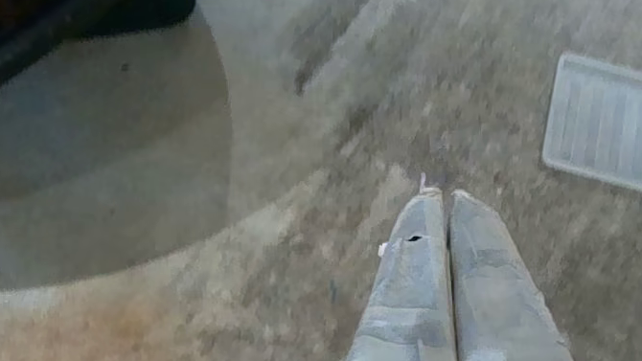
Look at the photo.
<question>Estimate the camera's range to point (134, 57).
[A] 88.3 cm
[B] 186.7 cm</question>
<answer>A</answer>
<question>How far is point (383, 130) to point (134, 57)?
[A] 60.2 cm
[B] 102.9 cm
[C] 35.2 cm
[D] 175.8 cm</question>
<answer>C</answer>
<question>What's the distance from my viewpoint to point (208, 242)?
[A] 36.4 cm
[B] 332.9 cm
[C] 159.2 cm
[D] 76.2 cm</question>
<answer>D</answer>
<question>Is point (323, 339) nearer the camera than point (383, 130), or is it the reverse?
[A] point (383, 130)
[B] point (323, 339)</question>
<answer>B</answer>
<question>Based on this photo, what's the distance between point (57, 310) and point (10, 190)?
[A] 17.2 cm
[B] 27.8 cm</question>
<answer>A</answer>
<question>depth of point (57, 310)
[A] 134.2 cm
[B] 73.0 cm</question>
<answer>B</answer>
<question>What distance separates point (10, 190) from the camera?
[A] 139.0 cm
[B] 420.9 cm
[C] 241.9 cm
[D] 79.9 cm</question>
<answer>D</answer>
